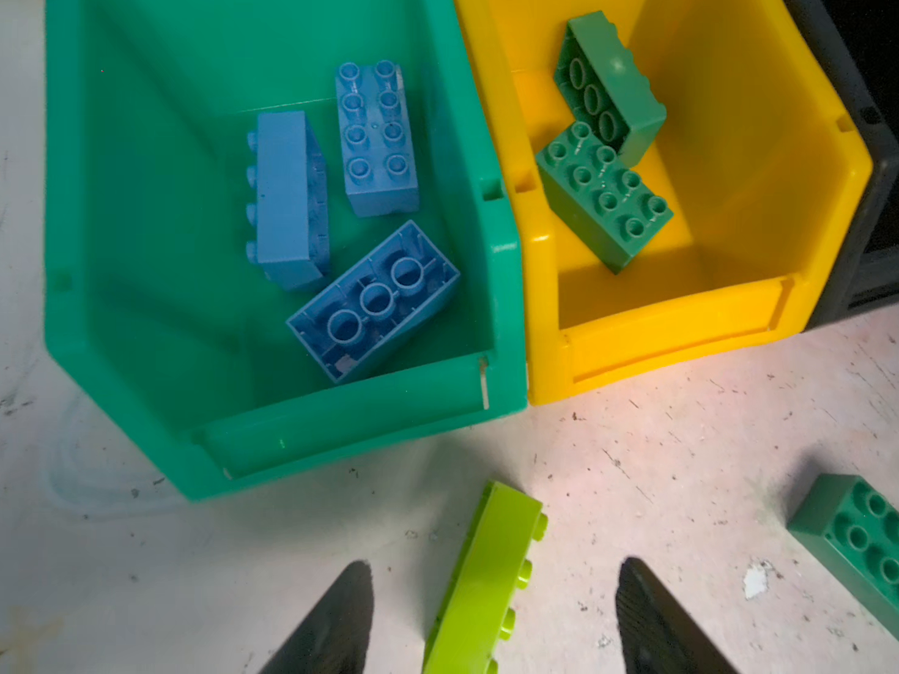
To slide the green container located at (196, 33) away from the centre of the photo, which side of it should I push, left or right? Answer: Right.
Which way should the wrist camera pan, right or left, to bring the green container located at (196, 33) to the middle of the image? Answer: Left.
